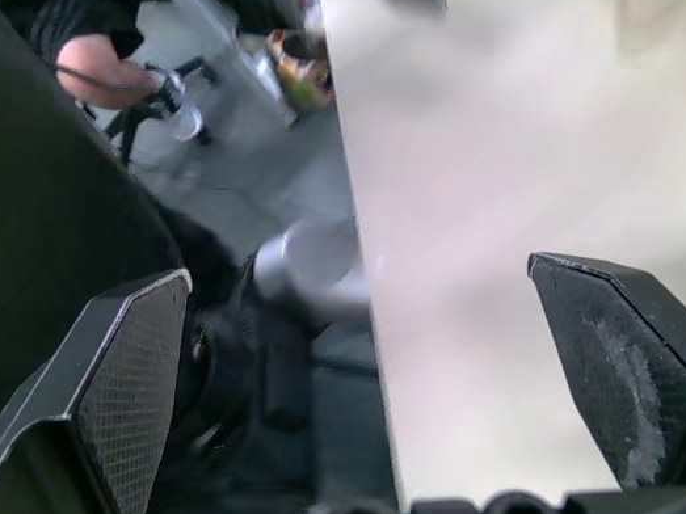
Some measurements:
* **sensor-to-spot at pixel 114,290 distance:** 8.4 cm
* **the spot at pixel 262,485 camera depth:** 34.6 cm
* **estimated 3D distance, the spot at pixel 262,485 to the spot at pixel 248,475:** 1.2 cm
* **distance camera to the spot at pixel 248,475:** 34.6 cm
* **the spot at pixel 173,310 distance from lens:** 9.7 cm
* **the spot at pixel 341,261 observed depth:** 45.3 cm
* **estimated depth of the spot at pixel 554,281:** 9.6 cm
* **3D dist the spot at pixel 114,290 to the spot at pixel 139,374:** 1.6 cm
